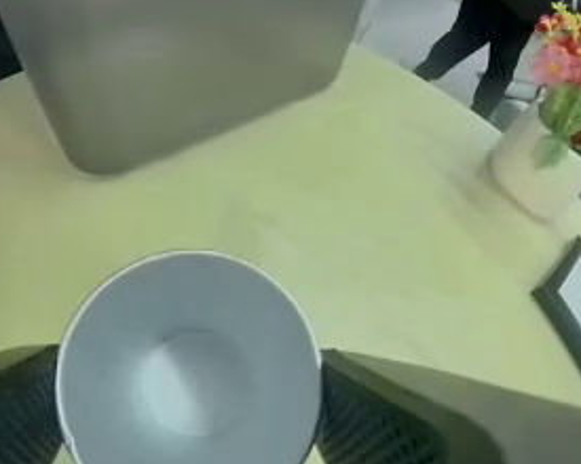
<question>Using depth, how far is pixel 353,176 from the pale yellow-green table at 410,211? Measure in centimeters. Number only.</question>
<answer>6.4</answer>
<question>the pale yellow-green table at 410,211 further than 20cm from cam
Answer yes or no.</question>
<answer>yes</answer>
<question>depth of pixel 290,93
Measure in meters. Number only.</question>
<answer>0.344</answer>
